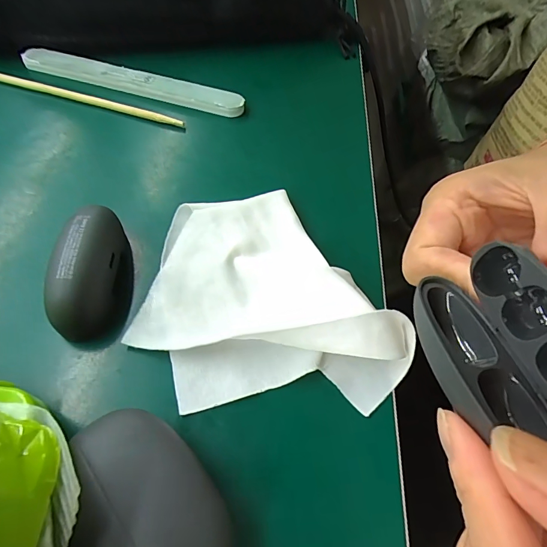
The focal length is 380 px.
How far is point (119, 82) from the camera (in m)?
0.28
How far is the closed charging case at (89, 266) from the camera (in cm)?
18.2
